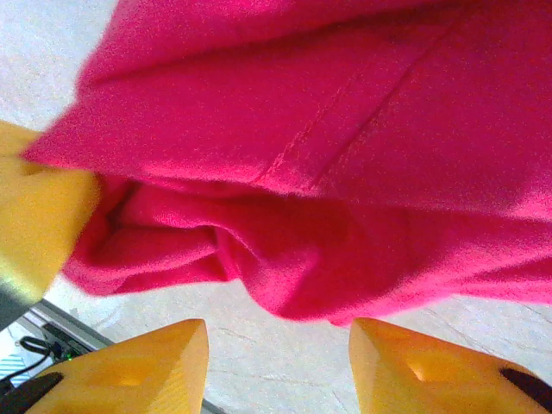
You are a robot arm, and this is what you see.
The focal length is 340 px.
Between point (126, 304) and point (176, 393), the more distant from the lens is point (126, 304).
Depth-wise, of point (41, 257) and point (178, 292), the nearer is point (41, 257).
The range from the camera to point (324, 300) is 105 mm.
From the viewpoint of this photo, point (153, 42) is 81 mm away.
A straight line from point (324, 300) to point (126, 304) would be 265 mm long.
